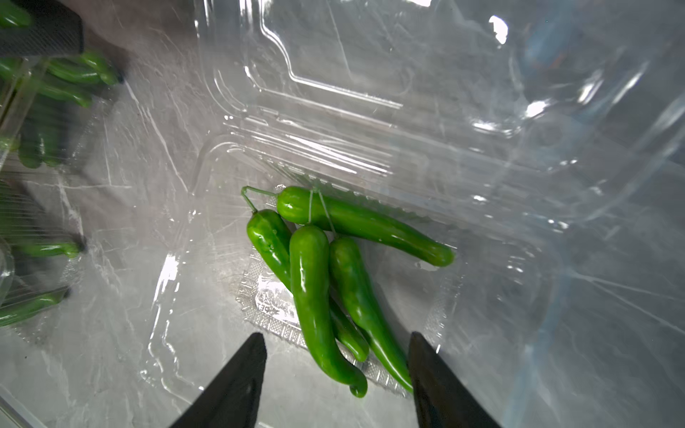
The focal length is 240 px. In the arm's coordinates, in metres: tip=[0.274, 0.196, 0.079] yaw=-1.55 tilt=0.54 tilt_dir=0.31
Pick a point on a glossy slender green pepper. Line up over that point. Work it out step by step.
Glossy slender green pepper: pixel (308, 241)
Where the gripper would land: (350, 304)
Gap right in the image ≈ -0.022 m
Gap up in the image ≈ 0.035 m
Image right, in the arm's axes = (cos(yaw), sin(yaw)) = (cos(-1.55), sin(-1.55)) = (0.021, -1.000)
Image up, in the arm's axes = (-sin(yaw), cos(yaw)) = (1.000, 0.021)
Move = gap right × image right + gap up × image up = -0.022 × (0.021, -1.000) + 0.035 × (1.000, 0.021) = (0.035, 0.023) m
New position = tip + move = (0.274, 0.196) + (0.035, 0.023) = (0.309, 0.219) m
Length of the move = √(0.035² + 0.023²) = 0.042 m
Lined up before the move (within 0.02 m)? 0.042 ≥ 0.02, so no
